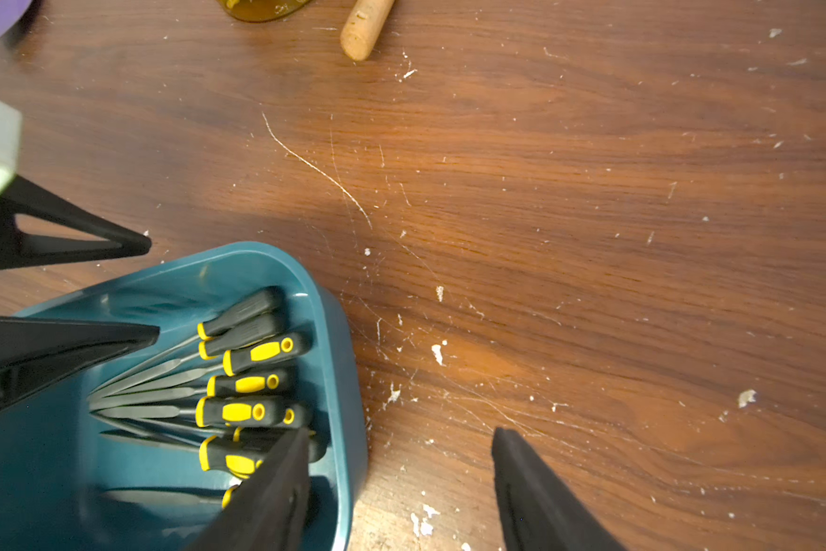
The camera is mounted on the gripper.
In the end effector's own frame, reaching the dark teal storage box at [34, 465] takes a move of 25 cm left, 13 cm down and 8 cm forward.
